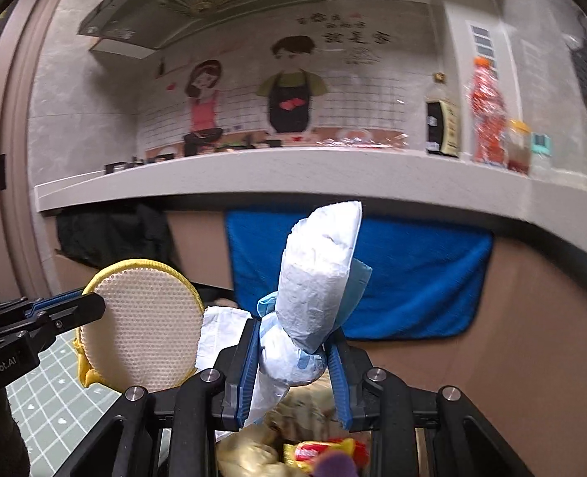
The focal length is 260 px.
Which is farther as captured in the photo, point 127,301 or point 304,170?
point 304,170

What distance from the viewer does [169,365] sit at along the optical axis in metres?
0.161

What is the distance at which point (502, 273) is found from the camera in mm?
254

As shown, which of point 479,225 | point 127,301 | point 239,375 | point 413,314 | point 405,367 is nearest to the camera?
point 239,375

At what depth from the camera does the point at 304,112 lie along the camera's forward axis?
82.5 centimetres

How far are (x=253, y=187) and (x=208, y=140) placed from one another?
803 millimetres

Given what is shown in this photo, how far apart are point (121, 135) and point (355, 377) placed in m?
1.390

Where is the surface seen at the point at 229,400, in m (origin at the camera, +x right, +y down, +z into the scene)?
(-0.019, 0.047, 0.062)

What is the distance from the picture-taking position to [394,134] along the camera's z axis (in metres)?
0.753

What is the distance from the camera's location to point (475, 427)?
0.042 m

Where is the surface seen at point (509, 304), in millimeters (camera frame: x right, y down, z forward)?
(296, 81, 247)

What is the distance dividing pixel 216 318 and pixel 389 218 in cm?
22.8

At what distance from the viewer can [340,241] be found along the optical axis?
8.1 cm

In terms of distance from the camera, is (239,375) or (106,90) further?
(106,90)

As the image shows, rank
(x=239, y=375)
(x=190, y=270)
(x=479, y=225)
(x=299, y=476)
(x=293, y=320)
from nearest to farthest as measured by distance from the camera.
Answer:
(x=239, y=375) → (x=293, y=320) → (x=299, y=476) → (x=479, y=225) → (x=190, y=270)

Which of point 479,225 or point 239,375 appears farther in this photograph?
point 479,225

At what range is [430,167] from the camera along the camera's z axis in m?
0.240

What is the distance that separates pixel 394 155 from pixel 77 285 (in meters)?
0.977

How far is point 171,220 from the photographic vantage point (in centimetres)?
40.1

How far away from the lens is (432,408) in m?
0.058

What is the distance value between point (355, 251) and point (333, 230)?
0.232 meters

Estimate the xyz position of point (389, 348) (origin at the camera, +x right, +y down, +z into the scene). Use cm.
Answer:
(14.3, 16.1, 33.4)

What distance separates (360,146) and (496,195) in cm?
63.6
